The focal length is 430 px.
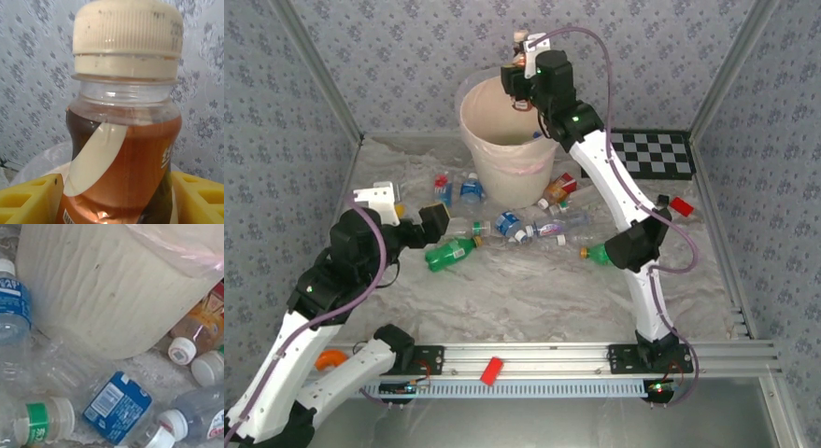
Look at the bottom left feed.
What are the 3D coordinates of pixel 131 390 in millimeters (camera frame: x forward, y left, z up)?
(437, -18, -52)

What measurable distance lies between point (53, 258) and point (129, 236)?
3.90 inches

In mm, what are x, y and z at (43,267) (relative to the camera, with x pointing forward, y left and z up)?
(437, 71, 71)

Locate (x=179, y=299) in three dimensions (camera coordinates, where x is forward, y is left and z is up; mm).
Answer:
(424, -66, 37)

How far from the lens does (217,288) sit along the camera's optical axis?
1.904ft

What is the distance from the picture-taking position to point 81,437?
46.0 cm

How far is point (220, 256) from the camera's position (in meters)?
0.36

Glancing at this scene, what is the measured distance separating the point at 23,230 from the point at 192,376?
277 mm

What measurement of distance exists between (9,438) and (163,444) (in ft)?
0.50

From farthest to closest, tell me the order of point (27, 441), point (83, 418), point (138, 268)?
point (83, 418) → point (27, 441) → point (138, 268)

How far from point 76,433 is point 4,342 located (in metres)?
0.12

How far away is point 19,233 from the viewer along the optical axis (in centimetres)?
58.4

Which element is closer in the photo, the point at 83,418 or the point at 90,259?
the point at 90,259

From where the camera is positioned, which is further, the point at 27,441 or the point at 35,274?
the point at 35,274

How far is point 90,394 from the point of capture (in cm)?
43.6

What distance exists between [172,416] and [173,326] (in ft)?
0.43

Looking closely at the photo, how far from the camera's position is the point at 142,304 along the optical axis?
42.1cm

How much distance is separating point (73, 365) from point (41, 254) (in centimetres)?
11.6

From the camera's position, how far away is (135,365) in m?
0.54

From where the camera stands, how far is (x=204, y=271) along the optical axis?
0.38 m

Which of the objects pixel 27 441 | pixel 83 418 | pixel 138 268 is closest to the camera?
pixel 138 268

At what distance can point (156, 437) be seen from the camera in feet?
1.44
